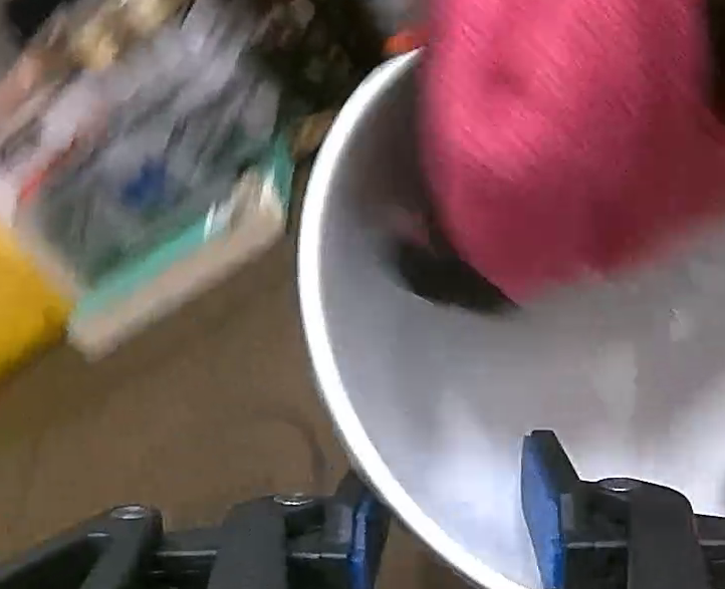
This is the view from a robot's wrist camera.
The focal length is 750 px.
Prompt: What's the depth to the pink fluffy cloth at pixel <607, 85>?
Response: It's about 4.4 in away.

